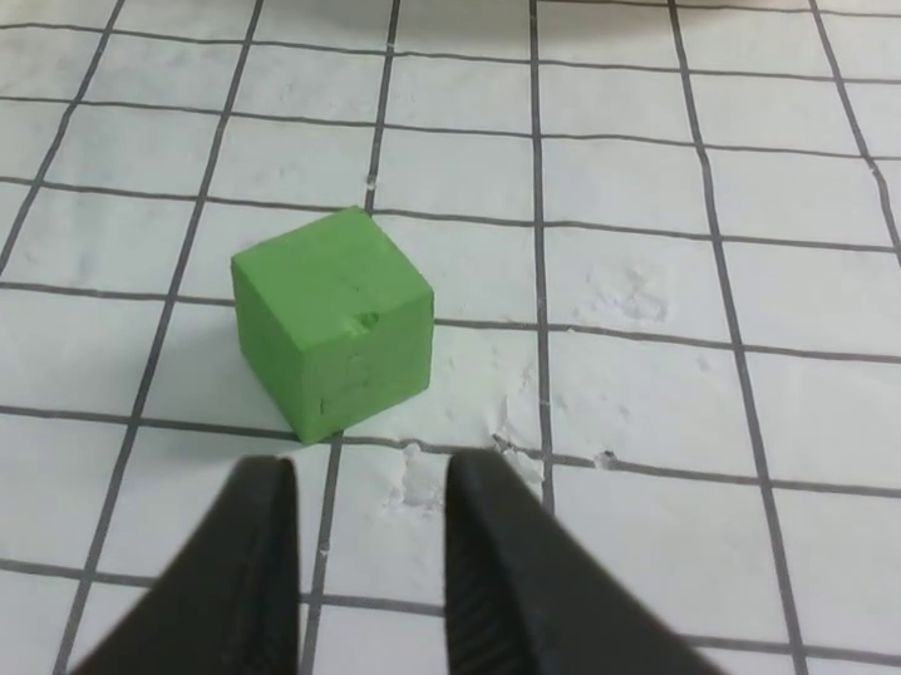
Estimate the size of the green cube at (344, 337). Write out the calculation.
Real size ≈ 4.9 cm
Opposite edges: (292, 230), (381, 411)
Apparent size = √((381 - 292)² + (411 - 230)²) = 202 px
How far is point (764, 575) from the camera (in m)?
0.246
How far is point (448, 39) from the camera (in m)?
0.398
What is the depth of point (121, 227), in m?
0.327
